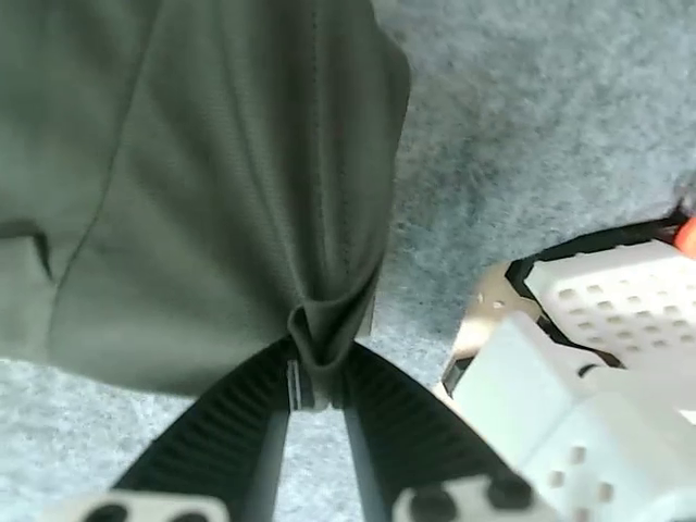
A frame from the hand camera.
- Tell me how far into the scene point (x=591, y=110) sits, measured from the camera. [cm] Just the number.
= 16.5
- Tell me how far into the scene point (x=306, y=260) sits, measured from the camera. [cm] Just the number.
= 14.9
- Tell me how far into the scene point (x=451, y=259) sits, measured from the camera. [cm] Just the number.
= 18.4
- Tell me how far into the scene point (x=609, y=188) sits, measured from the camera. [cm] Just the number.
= 17.8
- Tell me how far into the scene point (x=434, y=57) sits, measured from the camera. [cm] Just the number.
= 15.2
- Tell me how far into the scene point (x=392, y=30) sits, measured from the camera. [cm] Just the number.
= 14.7
